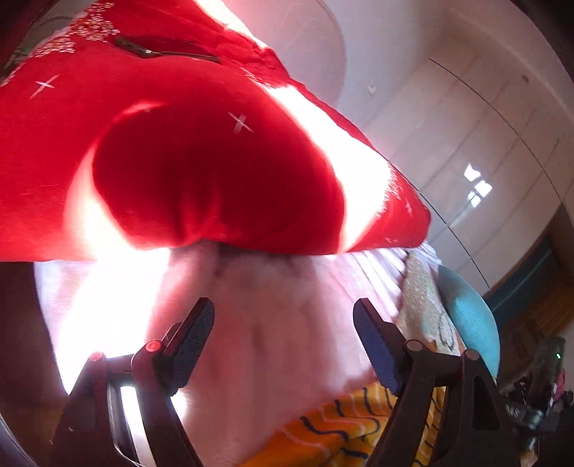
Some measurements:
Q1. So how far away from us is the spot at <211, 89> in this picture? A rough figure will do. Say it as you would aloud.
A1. Eleven centimetres.

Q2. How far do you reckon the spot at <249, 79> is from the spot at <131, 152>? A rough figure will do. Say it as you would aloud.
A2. Fifteen centimetres.

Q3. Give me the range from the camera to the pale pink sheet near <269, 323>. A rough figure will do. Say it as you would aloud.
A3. Nineteen centimetres.

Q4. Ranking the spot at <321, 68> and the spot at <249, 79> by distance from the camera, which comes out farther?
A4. The spot at <321, 68>.

